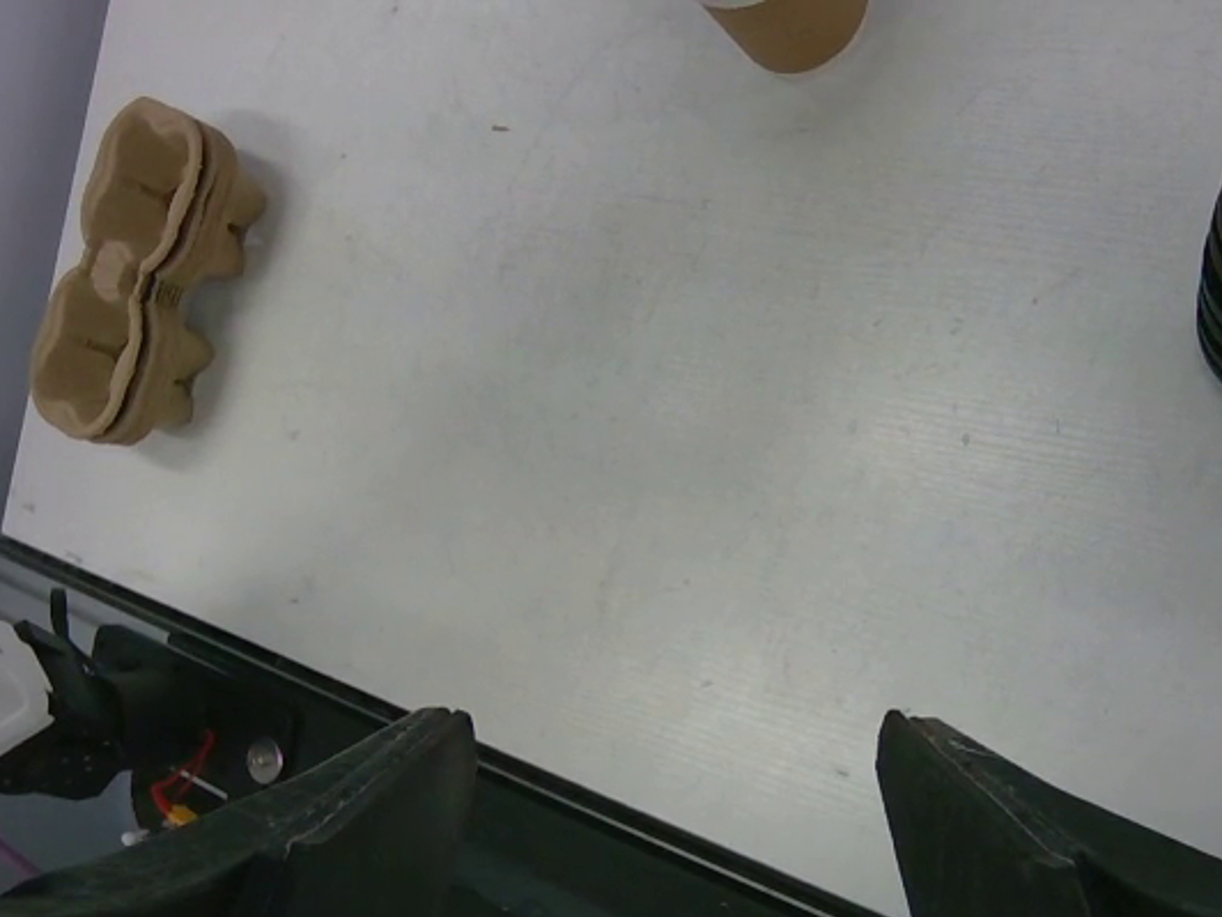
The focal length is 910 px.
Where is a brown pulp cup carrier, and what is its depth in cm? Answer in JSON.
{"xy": [168, 205], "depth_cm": 60.5}
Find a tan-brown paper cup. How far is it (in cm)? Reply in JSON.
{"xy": [791, 35], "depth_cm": 40.6}
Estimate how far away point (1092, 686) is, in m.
0.39
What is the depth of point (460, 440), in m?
0.53
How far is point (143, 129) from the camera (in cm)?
57.3
